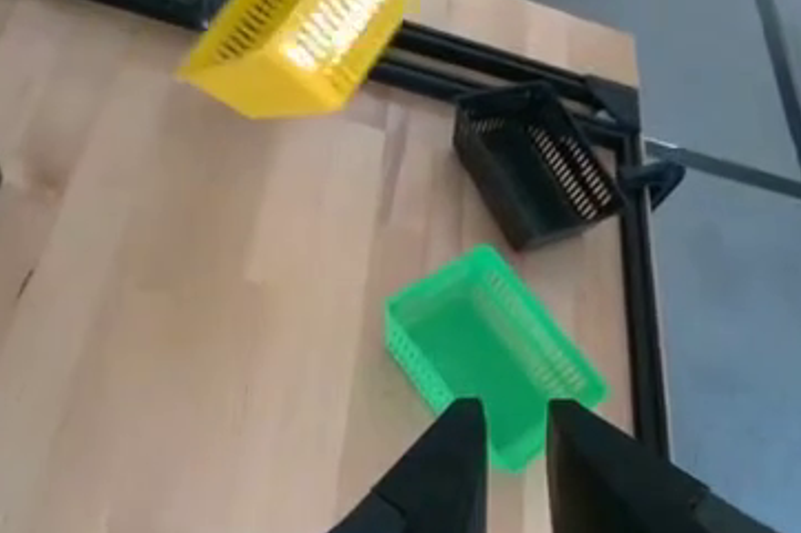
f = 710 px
depth reading for the yellow basket located at <293, 43> (cm) = 37
the yellow basket located at <293, 43> horizontal side vs hand = left
the yellow basket located at <293, 43> up/down from approach axis (gripper frame) (cm) = up: 6
